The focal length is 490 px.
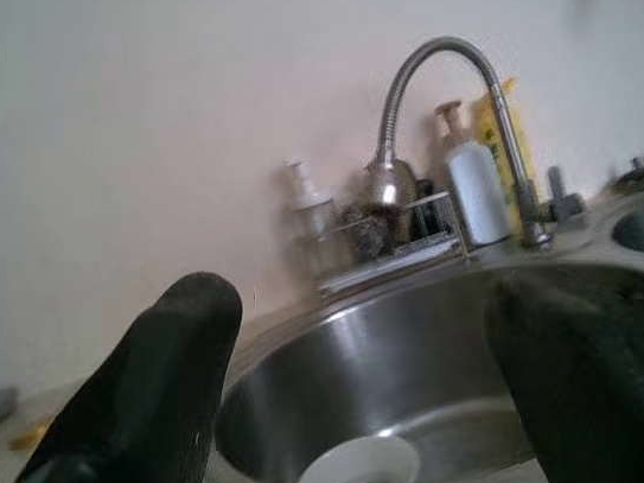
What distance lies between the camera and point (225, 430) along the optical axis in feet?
1.33

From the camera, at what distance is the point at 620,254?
0.44m

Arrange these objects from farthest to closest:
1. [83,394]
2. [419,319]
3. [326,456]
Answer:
[419,319]
[326,456]
[83,394]

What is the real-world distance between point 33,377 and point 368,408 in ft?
1.49

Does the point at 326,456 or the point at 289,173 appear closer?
the point at 326,456

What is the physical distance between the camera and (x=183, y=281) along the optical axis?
0.10 meters

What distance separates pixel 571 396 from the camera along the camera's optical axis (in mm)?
71

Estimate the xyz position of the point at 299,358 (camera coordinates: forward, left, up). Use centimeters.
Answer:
(52.7, 2.4, -12.8)

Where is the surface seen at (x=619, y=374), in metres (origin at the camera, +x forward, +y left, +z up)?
(0.063, -0.039, -0.017)

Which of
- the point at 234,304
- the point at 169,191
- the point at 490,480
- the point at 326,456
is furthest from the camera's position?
the point at 169,191

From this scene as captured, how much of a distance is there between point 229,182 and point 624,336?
23.94 inches

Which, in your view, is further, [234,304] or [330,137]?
[330,137]

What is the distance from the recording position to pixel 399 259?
598mm

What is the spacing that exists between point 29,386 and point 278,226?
39.8cm

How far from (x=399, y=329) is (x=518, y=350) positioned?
0.48 m

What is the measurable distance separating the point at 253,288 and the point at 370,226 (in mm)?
183

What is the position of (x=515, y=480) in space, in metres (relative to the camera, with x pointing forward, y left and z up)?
(0.210, -0.085, -0.105)

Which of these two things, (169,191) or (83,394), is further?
(169,191)

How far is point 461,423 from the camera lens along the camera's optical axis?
1.777 ft

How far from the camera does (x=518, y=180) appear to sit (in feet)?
1.84

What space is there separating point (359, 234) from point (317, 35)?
0.887 ft

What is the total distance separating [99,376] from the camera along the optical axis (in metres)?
0.07

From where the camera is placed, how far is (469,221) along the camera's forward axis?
0.61 m
